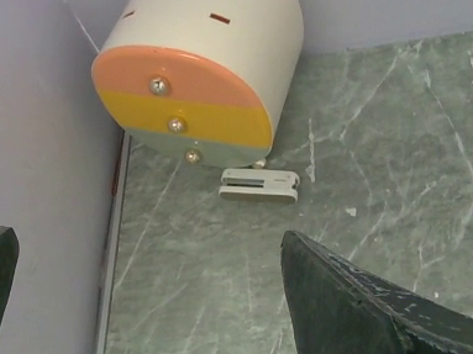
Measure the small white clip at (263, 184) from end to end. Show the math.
Real span ≈ 10.1 cm
Endpoints: (222, 182), (297, 187)
Apparent span = √((297 - 222)² + (187 - 182)²) = 75 px
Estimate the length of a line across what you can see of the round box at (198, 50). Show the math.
Real span ≈ 22.3 cm
Endpoints: (114, 26), (291, 78)
Apparent span = √((291 - 114)² + (78 - 26)²) = 184 px
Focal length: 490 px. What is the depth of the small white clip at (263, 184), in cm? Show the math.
Distance = focal length × real span / apparent span = 490 × 10.1 / 75 = 66.0 cm
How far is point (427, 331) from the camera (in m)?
0.08
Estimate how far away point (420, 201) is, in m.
0.60
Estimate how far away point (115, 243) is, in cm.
71.0
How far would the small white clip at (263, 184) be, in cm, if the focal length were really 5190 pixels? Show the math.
Distance = focal length × real span / apparent span = 5190 × 10.1 / 75 = 698.9 cm
